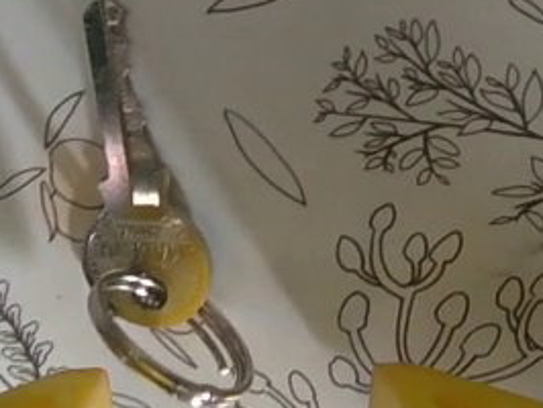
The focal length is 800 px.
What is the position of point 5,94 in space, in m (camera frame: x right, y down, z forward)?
(-0.031, -0.013, 0.092)

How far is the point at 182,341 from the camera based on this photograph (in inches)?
4.02

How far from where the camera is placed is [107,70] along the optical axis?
89mm

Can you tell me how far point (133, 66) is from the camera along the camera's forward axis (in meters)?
0.089

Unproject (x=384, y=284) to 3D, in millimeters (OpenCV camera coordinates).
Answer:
(13, 9, 96)

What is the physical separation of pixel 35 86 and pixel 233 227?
0.028 metres

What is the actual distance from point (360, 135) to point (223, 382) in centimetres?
3.7

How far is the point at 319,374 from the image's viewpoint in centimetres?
10.2

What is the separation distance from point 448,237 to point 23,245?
0.051m

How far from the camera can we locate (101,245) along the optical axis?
97mm

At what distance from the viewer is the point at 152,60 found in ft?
0.289

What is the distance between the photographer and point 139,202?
0.310 ft

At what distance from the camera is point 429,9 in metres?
0.083

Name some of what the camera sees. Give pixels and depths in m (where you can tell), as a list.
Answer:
- small ring [168, 345]
- key [121, 149]: 0.093 m
